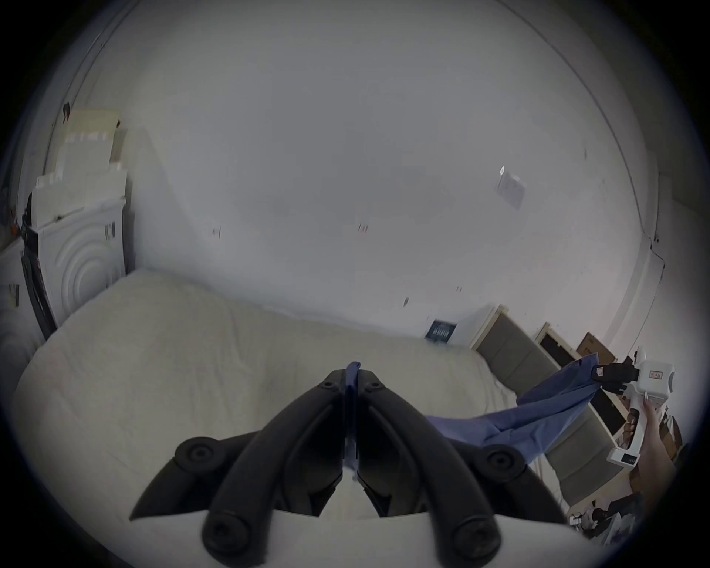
What's the camera depth reading for pixel (338, 188)? -> Roughly 786 mm.
Quick one: depth of pixel (395, 299)? -> Roughly 1029 mm.
If I'm looking through this camera, how far away is pixel (439, 185)? -> Roughly 814 mm.
How far does pixel (445, 134) lie from the point of view of this shot? -> Roughly 712 mm.
camera to pixel (276, 129) distance pls -> Roughly 651 mm.
